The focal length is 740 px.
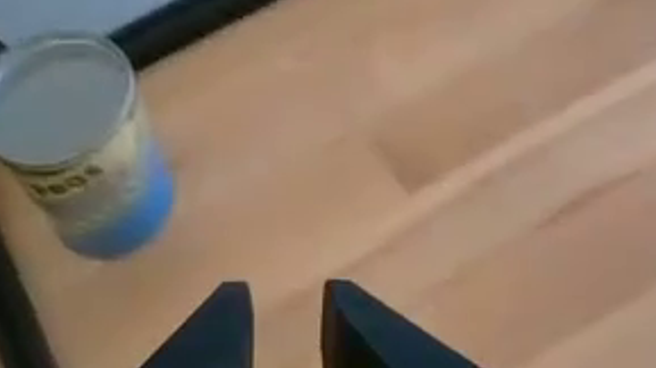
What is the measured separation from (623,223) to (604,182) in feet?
0.072

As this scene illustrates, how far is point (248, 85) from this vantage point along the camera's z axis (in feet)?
1.336

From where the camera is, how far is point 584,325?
1.136 ft

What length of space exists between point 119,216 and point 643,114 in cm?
26.6

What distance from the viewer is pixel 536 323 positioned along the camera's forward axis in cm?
34.6

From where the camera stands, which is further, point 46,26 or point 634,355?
point 46,26

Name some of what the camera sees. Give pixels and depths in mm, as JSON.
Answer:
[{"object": "blue-sided can", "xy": [66, 141], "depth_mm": 278}]

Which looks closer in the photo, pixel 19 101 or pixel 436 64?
pixel 19 101

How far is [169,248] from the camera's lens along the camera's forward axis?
0.361 m

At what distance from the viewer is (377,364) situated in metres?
0.079

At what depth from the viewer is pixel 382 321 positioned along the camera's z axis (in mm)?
92

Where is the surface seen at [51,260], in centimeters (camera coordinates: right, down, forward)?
(-14.1, 3.9, 35.7)

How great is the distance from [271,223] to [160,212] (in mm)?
56

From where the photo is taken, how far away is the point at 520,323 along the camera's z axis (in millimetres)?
346

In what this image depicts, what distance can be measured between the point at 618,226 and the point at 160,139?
9.08 inches

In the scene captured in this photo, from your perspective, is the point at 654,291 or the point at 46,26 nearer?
the point at 654,291

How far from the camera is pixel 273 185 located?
0.378 meters

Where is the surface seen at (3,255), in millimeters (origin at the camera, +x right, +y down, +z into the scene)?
(-162, 36, 346)
